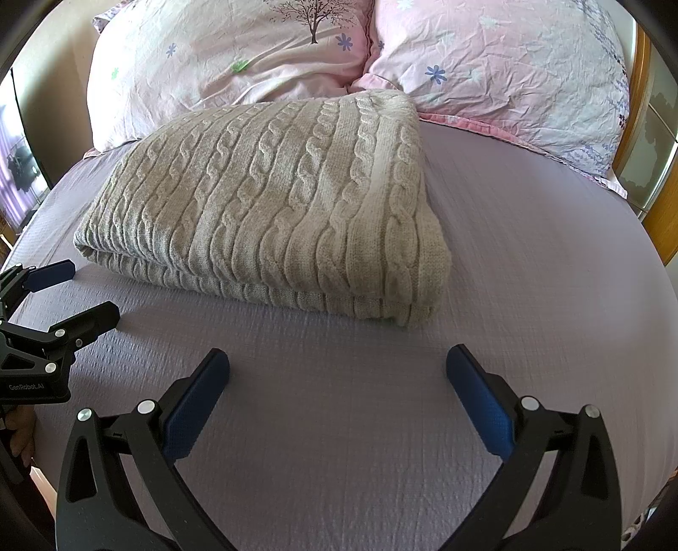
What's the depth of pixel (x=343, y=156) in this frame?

Close to 12.9 cm.

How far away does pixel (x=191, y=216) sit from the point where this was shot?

11.3 cm or so.

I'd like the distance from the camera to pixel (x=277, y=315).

Looks like 12.4 cm.

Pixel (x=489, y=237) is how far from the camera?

I'd say 15.2 cm.

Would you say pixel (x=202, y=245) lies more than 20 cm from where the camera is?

no

